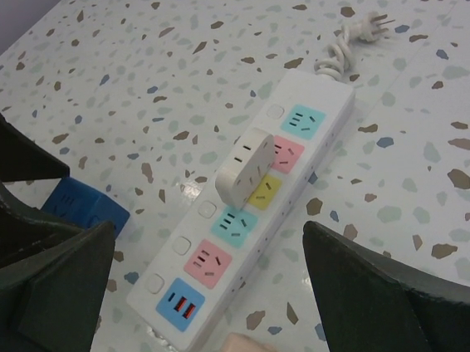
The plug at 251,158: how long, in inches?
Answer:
2.6in
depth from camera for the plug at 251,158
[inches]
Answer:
10.2in
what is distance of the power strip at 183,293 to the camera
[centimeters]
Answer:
28.4cm
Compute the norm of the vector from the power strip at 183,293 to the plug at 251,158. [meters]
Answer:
0.131m
